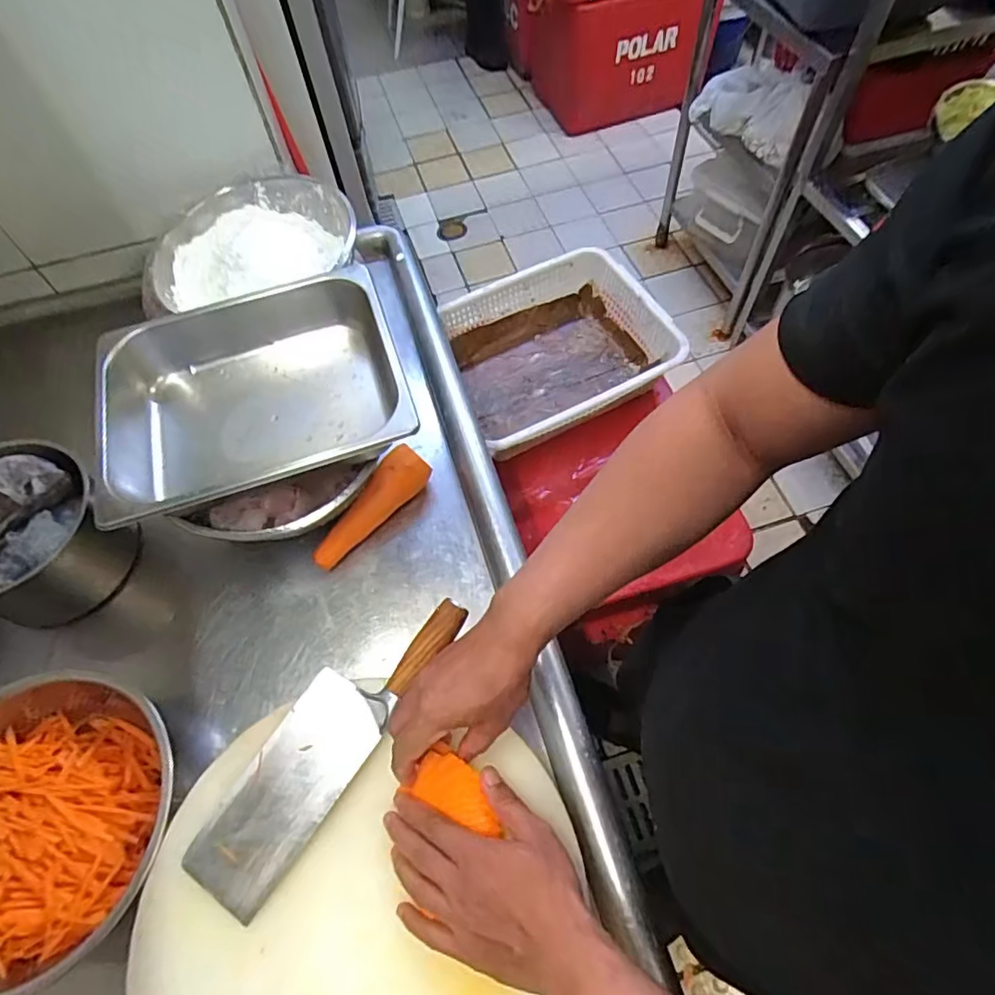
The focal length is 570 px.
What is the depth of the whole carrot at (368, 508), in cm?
68.2
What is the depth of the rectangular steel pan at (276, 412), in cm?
63.4
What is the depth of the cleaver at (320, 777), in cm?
50.9
